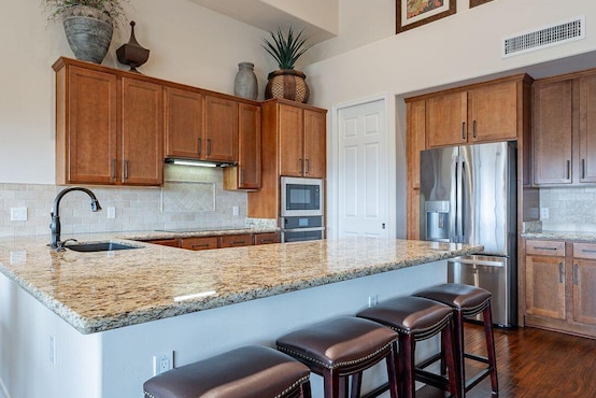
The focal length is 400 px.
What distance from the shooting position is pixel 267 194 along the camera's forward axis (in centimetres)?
484

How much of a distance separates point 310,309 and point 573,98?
3.51 metres

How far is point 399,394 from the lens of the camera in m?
1.82

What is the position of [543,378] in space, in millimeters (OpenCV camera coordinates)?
(1638, 1193, 2660)

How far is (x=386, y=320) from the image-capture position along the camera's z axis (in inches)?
72.2

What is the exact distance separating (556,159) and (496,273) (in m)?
1.24

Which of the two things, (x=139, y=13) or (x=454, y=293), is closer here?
(x=454, y=293)

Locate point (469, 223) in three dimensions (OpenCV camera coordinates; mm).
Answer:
(1712, 242, 3987)

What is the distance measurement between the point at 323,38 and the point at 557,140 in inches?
120

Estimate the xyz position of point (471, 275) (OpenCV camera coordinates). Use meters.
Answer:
(1.75, 0.77, 4.01)

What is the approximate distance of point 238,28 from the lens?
5048 millimetres

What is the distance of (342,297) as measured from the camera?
1.99m

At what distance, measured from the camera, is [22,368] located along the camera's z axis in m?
1.93

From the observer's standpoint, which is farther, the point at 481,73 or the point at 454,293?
the point at 481,73

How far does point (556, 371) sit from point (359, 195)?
108 inches

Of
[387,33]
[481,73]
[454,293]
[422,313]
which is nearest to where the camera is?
[422,313]

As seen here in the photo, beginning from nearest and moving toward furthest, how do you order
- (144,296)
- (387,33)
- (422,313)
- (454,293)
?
1. (144,296)
2. (422,313)
3. (454,293)
4. (387,33)

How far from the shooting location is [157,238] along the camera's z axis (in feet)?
11.7

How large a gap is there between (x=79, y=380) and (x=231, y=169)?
11.8ft

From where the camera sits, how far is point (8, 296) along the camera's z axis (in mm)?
2216

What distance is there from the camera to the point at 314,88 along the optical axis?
216 inches

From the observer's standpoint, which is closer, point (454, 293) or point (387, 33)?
point (454, 293)

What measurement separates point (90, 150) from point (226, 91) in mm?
1908
